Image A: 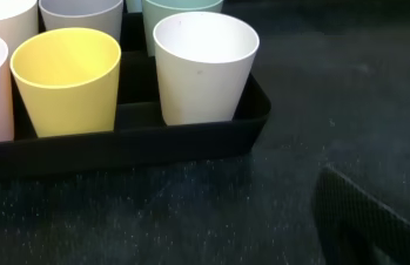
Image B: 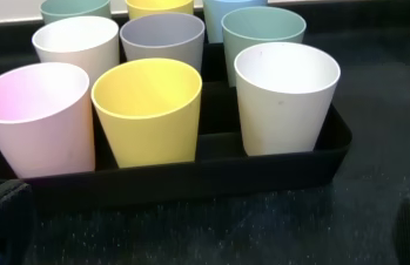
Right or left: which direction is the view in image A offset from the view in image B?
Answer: Right.
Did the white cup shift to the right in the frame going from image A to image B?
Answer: Yes.
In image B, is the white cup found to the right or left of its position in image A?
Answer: Right.
